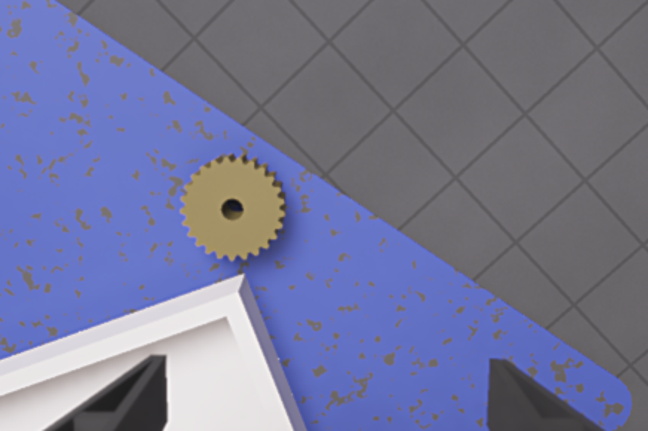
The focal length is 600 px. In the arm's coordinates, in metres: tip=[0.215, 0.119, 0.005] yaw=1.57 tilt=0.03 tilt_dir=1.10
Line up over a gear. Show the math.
Gear: at (226, 222)
Where the gripper would land: (322, 270)
Gap right in the picture ≈ -0.030 m
Gap up in the picture ≈ 0.019 m
Picture right, in the arm's axes = (cos(yaw), sin(yaw)) = (cos(1.57), sin(1.57)) = (0.001, 1.000)
Picture up, in the arm's axes = (-sin(yaw), cos(yaw)) = (-1.000, 0.001)
Move = gap right · picture right + gap up · picture up = -0.030 · (0.001, 1.000) + 0.019 · (-1.000, 0.001) = (-0.019, -0.030) m
Target = tip + move = (0.215, 0.119) + (-0.019, -0.030) = (0.196, 0.089) m
Distance to move = √((-0.019)² + (-0.030)²) = 0.036 m
Lined up before moving (within 0.02 m)? 0.036 ≥ 0.02, so no
